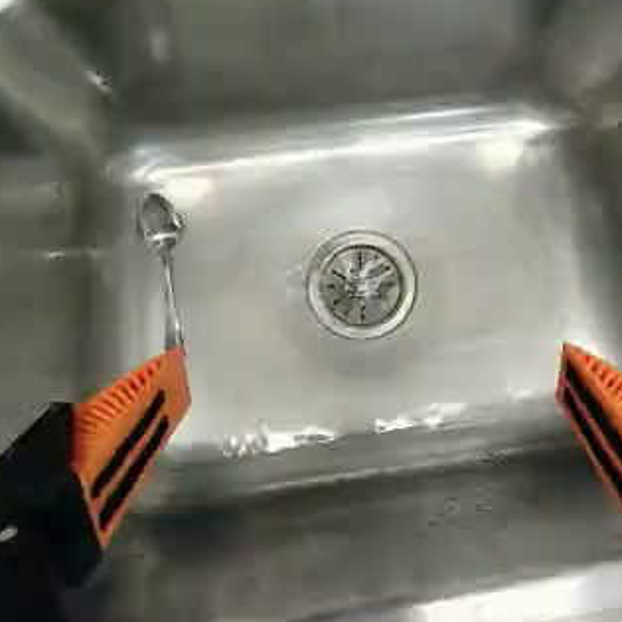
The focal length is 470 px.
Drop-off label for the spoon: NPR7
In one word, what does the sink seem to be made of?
Metal
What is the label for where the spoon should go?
The spoon should go to NPR7.
the round drain seen at <362, 287>, width
(in centimeters) Use a full sentence.
The width across the round drain seen at <362, 287> works out to 11.2 cm.
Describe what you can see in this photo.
The view looks down into a shiny sink with a round drain near the middle. A spoon lies along the left side, partly hidden behind an orange gripper finger. A second orange finger is at the right edge.
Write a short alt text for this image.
Gripper above a spoon in a sink
